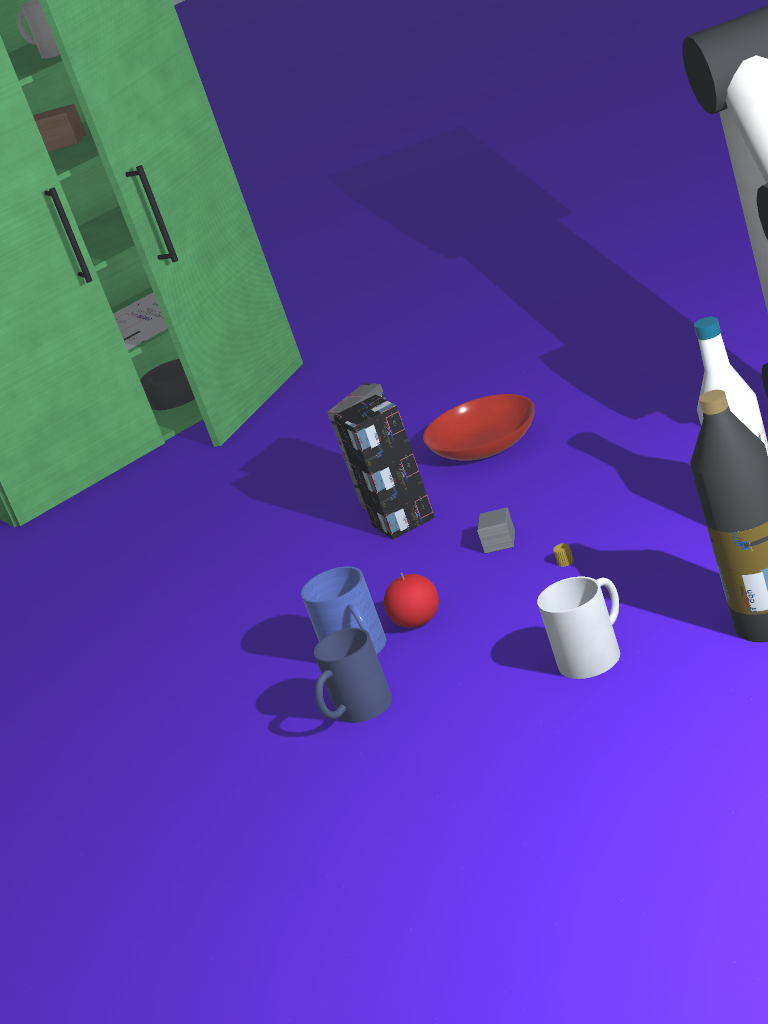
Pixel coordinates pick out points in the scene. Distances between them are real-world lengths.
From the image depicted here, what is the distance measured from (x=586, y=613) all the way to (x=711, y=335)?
1.273 ft

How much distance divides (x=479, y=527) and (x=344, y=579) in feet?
0.74

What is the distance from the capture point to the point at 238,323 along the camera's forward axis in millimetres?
3382

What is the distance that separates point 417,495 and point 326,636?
1.445 feet

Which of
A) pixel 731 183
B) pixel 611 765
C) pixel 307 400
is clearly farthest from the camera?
pixel 731 183

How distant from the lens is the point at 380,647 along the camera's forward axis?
2559 mm

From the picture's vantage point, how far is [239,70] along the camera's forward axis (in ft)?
19.12

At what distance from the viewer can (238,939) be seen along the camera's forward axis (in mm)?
2113

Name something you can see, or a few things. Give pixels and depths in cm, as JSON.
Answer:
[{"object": "box", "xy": [384, 466], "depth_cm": 278.6}, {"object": "block", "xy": [496, 530], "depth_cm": 268.4}]

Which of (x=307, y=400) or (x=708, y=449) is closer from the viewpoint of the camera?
(x=708, y=449)

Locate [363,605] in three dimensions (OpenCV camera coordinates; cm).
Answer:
(-2.7, 12.2, 252.8)

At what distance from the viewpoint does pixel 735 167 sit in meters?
2.44

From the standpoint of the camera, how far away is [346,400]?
2.89m

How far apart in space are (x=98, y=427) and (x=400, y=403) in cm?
52.8

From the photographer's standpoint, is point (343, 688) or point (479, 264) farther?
point (479, 264)

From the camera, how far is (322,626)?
99.65 inches

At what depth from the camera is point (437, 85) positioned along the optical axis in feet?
16.31

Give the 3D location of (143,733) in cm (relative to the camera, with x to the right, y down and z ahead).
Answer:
(-31.9, 29.4, 256.4)
